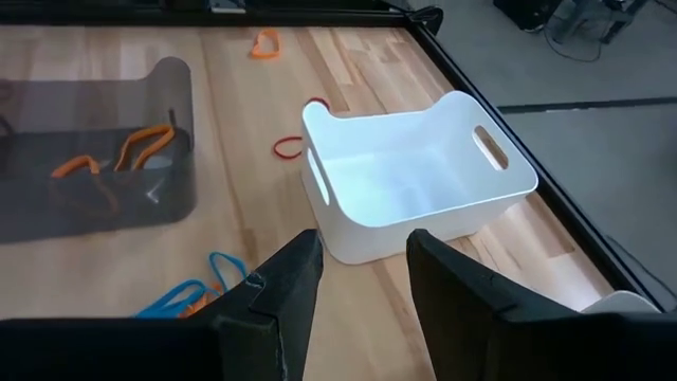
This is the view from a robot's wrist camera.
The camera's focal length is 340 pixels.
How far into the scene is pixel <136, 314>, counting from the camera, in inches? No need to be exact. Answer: 10 in.
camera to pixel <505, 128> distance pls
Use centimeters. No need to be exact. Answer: 46 cm.
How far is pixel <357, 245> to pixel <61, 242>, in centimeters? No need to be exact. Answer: 24 cm.
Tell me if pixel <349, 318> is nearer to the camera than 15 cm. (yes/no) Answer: No.
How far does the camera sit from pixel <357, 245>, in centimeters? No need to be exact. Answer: 28 cm.
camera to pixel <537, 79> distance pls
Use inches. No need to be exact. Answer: 96 in.
